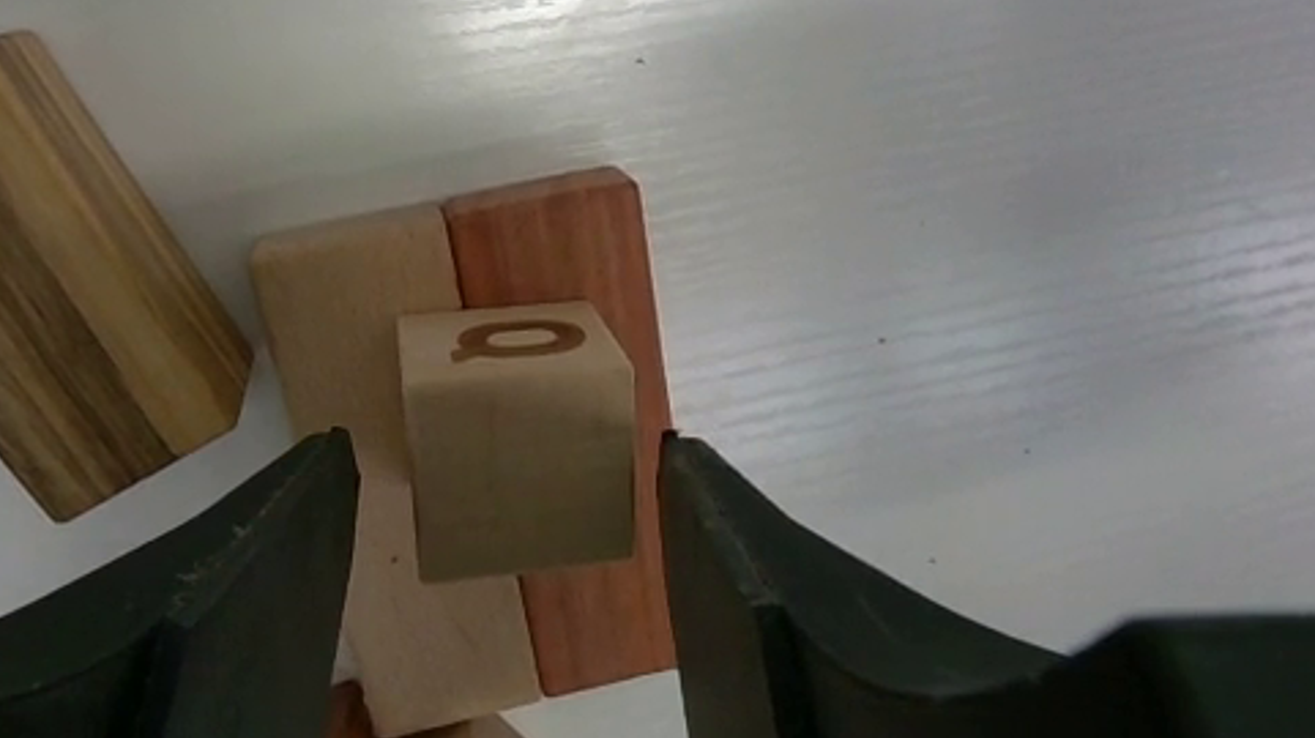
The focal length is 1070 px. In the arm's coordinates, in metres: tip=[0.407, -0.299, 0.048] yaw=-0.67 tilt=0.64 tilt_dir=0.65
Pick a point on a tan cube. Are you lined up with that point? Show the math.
Tan cube: pixel (518, 392)
Spot straight below the gripper: (500, 457)
Gap right in the image ≈ 0.001 m
Gap up in the image ≈ 0.012 m
Image right, in the arm's axes = (cos(yaw), sin(yaw)) = (cos(-0.67), sin(-0.67)) = (0.784, -0.621)
Image up, in the arm's axes = (-sin(yaw), cos(yaw)) = (0.621, 0.784)
Move = gap right × image right + gap up × image up = 0.001 × (0.784, -0.621) + 0.012 × (0.621, 0.784) = (0.008, 0.009) m
Goal = tip + move = (0.407, -0.299) + (0.008, 0.009) = (0.415, -0.290) m
Length of the move = √(0.008² + 0.009²) = 0.012 m
Lined up (within 0.02 m)? 0.012 < 0.02, so yes
